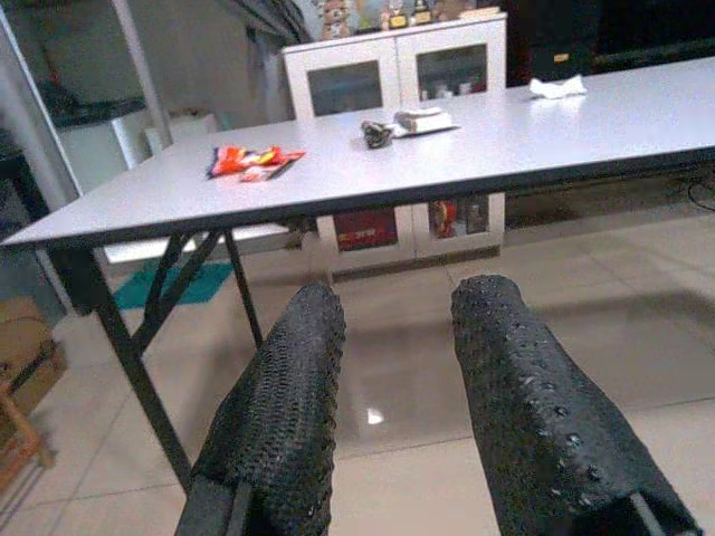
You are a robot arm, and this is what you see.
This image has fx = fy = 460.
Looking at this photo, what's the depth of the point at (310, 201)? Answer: ~56 centimeters
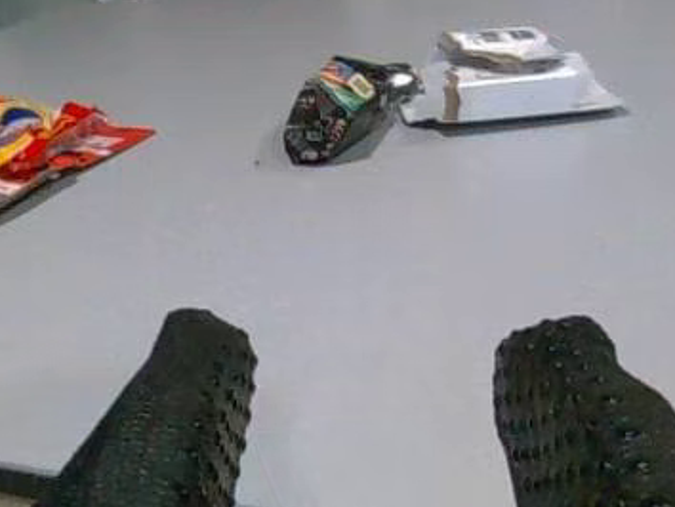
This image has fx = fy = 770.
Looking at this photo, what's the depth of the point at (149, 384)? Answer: ~8 centimeters
